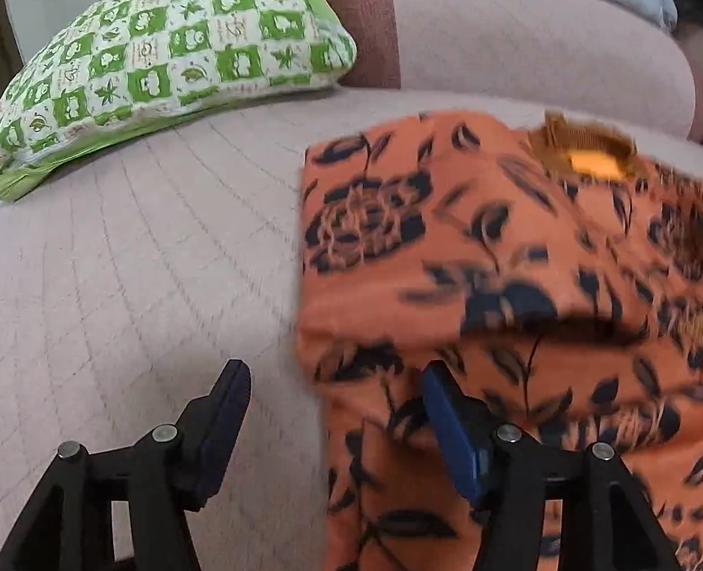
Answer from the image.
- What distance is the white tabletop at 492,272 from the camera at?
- This photo doesn't show any white tabletop.
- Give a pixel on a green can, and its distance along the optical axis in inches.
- I'd need a view that shows the green can, and this one doesn't.
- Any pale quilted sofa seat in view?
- yes
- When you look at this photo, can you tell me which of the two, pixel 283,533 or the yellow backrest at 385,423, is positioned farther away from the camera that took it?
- I can't tell, because I don't see any yellow backrest.
